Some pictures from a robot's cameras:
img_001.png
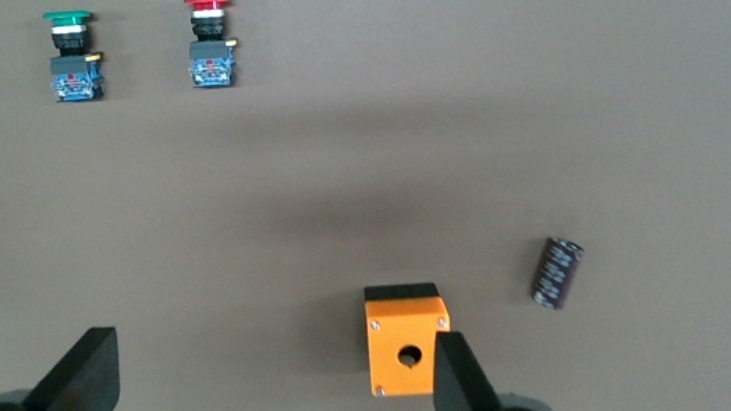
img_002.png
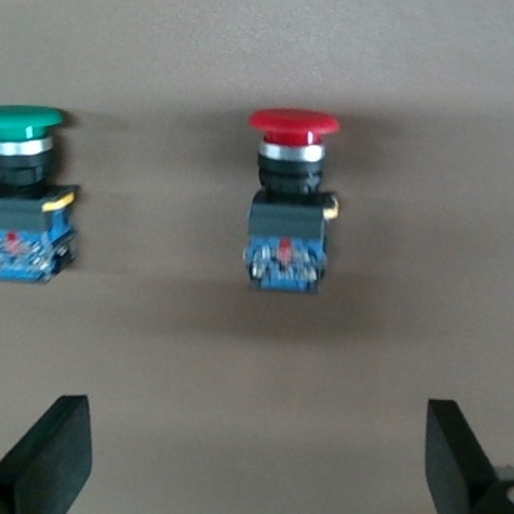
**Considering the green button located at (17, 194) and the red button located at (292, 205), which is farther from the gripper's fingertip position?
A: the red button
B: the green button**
B: the green button

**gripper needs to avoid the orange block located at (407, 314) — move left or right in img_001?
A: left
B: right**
A: left

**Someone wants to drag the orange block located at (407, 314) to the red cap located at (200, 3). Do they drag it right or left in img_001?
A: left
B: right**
A: left

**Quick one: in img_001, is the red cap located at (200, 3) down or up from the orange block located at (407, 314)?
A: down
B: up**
B: up

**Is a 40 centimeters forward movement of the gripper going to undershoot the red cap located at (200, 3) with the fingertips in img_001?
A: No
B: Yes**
A: No

